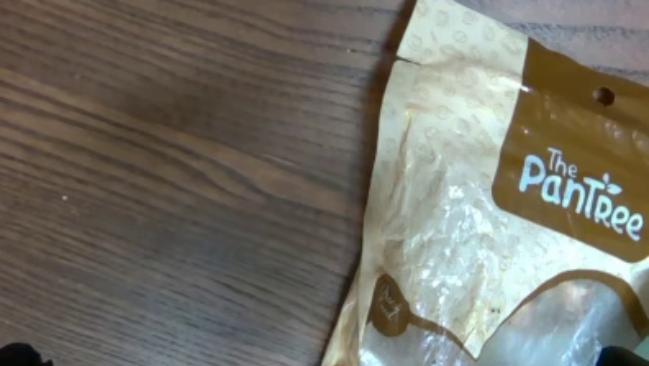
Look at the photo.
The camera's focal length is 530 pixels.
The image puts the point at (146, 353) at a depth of 232 mm.
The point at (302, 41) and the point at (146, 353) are 150 mm apart.
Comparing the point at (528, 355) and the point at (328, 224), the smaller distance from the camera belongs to the point at (528, 355).
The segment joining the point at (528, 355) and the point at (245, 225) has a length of 117 mm.
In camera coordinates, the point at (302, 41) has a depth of 204 mm.
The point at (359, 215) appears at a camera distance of 218 mm.
